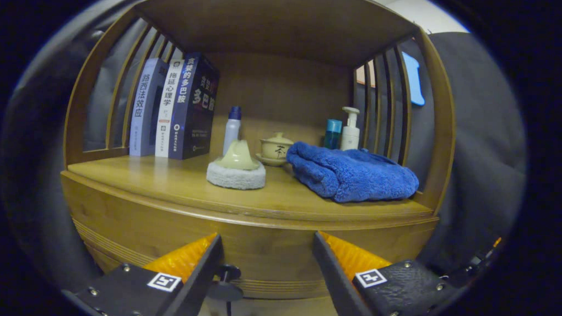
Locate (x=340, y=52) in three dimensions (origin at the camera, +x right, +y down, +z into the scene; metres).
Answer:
(0.171, -0.338, 0.397)

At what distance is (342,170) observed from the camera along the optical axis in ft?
0.596

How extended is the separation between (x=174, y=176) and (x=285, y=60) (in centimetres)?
48.1

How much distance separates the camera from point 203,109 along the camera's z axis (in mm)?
391

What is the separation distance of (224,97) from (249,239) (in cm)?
45.5

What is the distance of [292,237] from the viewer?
0.448 ft

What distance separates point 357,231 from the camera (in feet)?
0.474

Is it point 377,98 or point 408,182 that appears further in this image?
point 377,98

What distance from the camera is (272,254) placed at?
13.5 centimetres

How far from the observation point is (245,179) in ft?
0.654

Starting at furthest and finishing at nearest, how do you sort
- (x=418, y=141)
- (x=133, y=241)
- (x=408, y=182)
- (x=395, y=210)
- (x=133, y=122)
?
(x=418, y=141)
(x=133, y=122)
(x=408, y=182)
(x=395, y=210)
(x=133, y=241)

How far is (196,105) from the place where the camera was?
0.351 m

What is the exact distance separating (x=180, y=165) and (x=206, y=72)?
0.259m

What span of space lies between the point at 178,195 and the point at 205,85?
0.337 m

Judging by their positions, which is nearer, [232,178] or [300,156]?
[232,178]

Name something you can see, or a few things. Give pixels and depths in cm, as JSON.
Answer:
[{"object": "countertop", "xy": [170, 180], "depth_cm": 18.3}, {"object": "white bottle", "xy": [232, 128], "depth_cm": 37.8}, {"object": "pump bottle", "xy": [349, 128], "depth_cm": 41.5}, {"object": "small lidded cup", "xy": [276, 147], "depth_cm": 37.6}, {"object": "folded blue towel", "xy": [352, 175], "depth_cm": 17.8}]

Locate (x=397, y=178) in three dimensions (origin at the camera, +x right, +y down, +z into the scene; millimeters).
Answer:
(153, 27, 199)

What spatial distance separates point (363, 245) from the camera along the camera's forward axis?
148 millimetres
